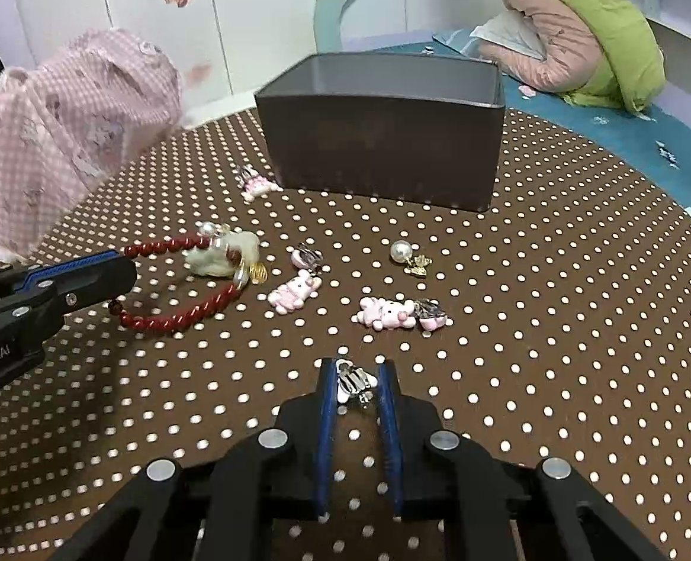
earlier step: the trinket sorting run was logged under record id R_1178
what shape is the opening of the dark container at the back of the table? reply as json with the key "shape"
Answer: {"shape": "rectangle"}
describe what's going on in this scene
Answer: a gripper with blue-lined jaws is reaching over a table with a brown polka dot covering, with a small metallic piece at its jaws. small pink animal-shaped trinkets, a pearl-like piece and a string of red beads are spread around, with a dark open box behind them. in the background there's a pink checked fabric on the left and some bundled pink and green items on a blue surface on the right.
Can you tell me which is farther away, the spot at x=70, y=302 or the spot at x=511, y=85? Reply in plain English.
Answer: The spot at x=511, y=85 is deeper.
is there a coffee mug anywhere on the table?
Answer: no, there's no mug
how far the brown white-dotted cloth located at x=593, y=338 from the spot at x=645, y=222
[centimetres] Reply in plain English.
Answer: Approximately 12.0 cm.
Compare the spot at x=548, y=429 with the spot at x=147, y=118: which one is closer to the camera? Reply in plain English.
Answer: The closer one is the spot at x=548, y=429.
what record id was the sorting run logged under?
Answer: the sorting run was logged under R_1178.
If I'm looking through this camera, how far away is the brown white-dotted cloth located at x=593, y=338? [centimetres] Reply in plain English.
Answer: Roughly 14.2 cm.
